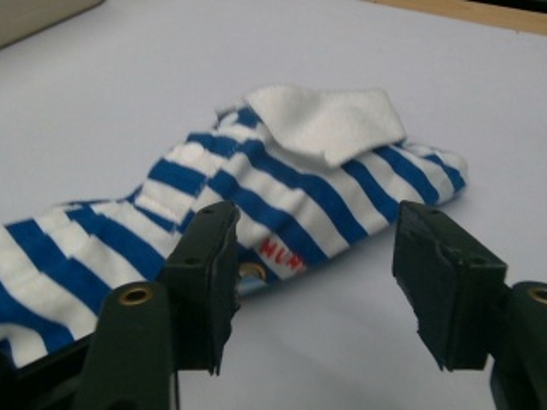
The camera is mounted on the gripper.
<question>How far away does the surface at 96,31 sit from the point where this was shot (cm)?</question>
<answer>33.1 cm</answer>
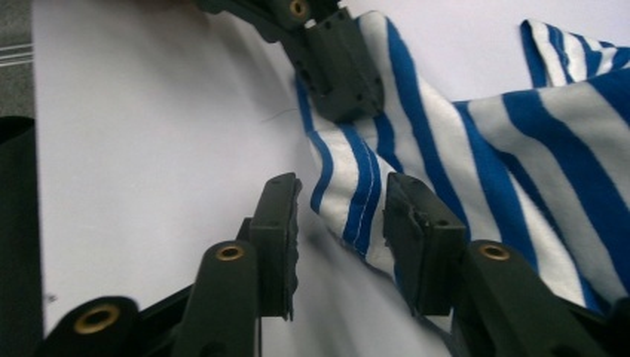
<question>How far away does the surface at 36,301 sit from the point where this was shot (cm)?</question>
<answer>9.5 cm</answer>
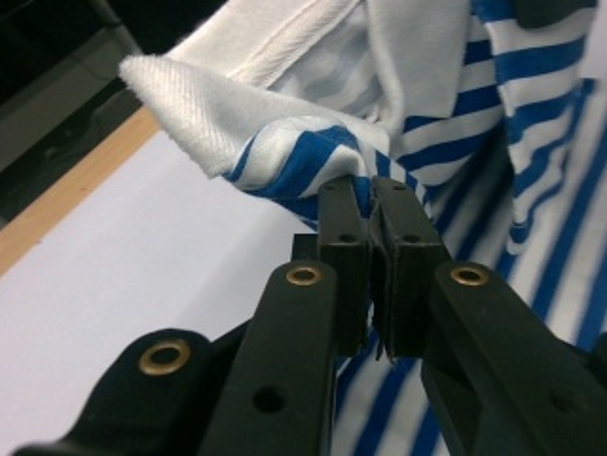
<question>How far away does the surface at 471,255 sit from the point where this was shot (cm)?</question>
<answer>18.3 cm</answer>
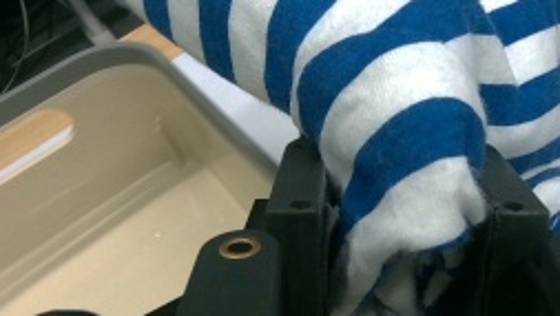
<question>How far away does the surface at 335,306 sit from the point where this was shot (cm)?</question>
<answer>8.9 cm</answer>
